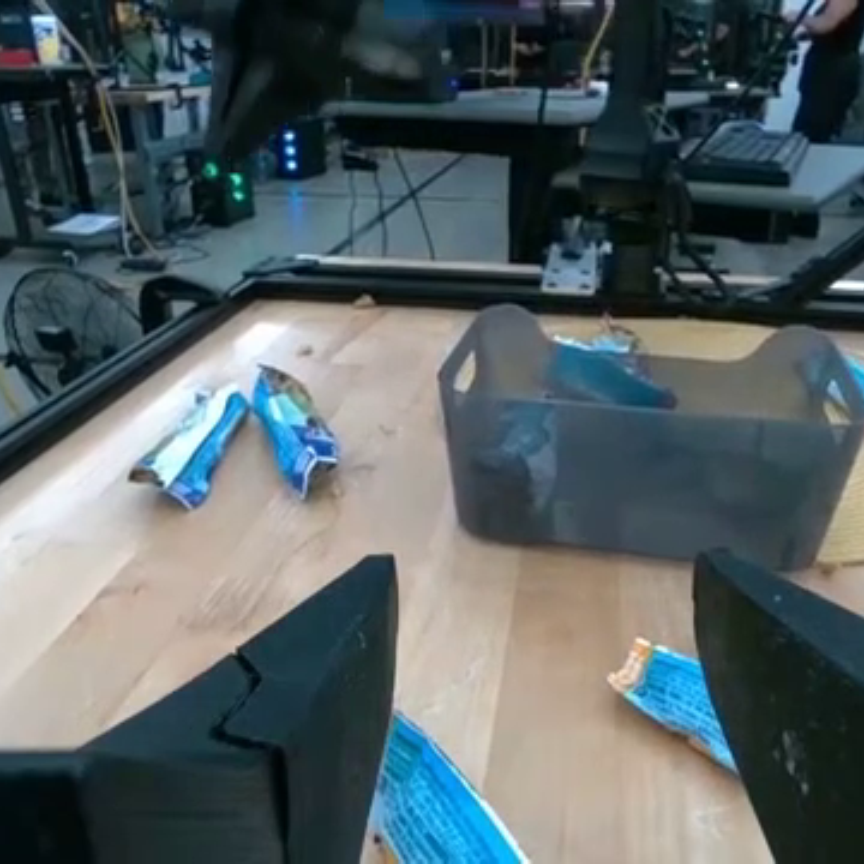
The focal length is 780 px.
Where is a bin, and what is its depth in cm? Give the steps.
Location: (709, 476)
Endpoints: (444, 424), (858, 452)
Size in the image = √((858 - 444)² + (452 - 424)²) = 415 px
Physical size ≈ 18.2 cm
Distance = focal length · physical size / size in the image = 780 · 18.2 / 415 = 34.2 cm
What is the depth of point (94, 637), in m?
0.34
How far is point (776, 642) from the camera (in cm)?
8.2
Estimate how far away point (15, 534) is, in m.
0.41
